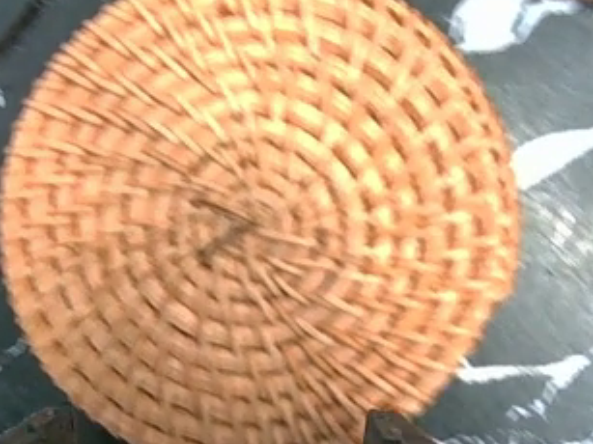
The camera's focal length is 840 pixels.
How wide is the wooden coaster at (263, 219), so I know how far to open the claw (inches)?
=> 3.8 inches.
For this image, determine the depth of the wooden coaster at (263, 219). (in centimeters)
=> 15.8 centimeters.
